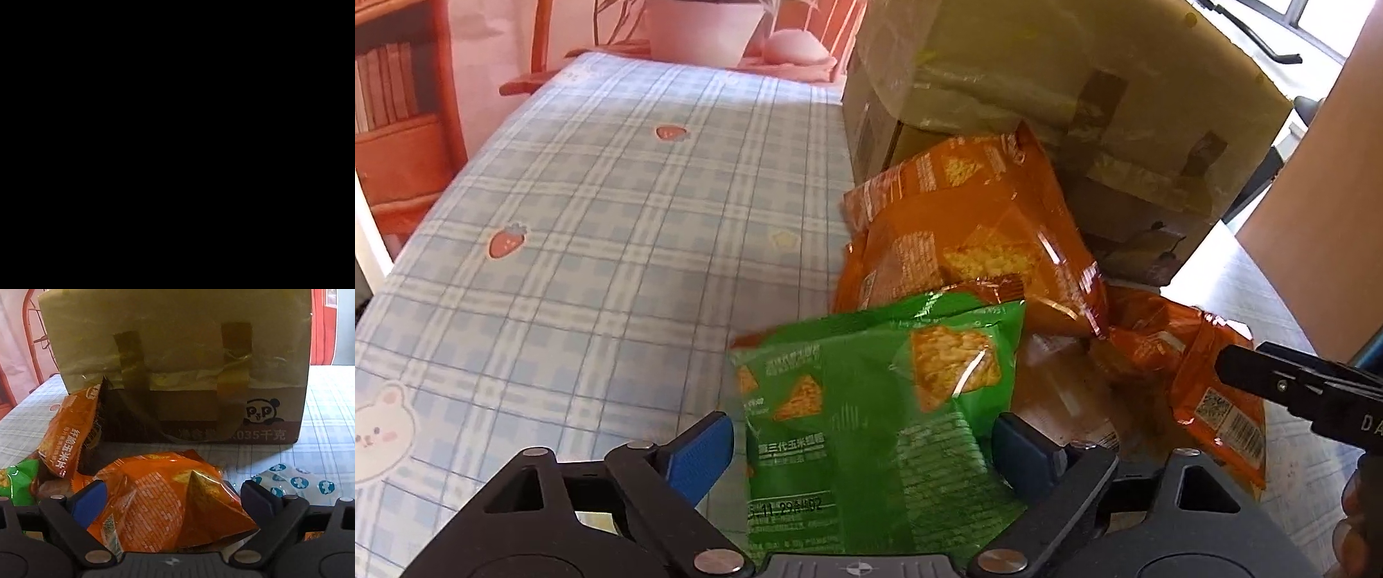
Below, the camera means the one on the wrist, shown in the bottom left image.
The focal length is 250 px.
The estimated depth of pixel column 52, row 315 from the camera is 24 cm.
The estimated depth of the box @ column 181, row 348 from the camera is 24 cm.
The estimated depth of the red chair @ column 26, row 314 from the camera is 55 cm.
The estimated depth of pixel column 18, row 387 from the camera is 68 cm.
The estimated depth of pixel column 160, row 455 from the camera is 19 cm.
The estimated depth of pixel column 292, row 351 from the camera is 22 cm.
